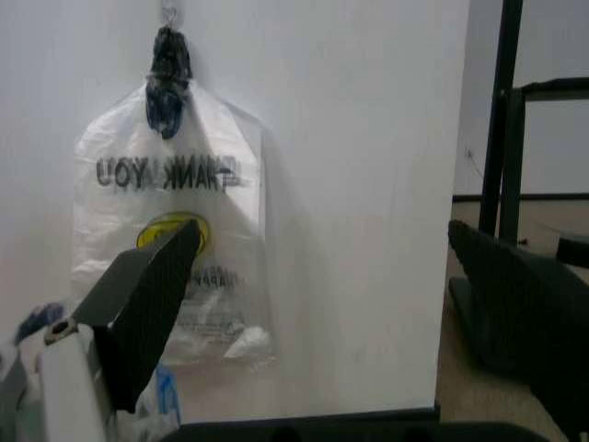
depth reading for point (x=469, y=81): 225.4 centimetres
point (x=436, y=283) depth (from camera): 60.0 centimetres
proximity winner the hanging bag at (x=207, y=198) vs point (x=542, y=175): The hanging bag at (x=207, y=198)
point (x=109, y=46) depth from viewpoint: 48.8 centimetres
point (x=441, y=176) distance from lens: 56.5 centimetres
straight-line distance the hanging bag at (x=207, y=198) to point (x=441, y=176): 43.2 centimetres
point (x=230, y=160)/point (x=313, y=405) closer to camera: Point (x=230, y=160)
point (x=313, y=405) / point (x=542, y=175) distance: 298.0 centimetres
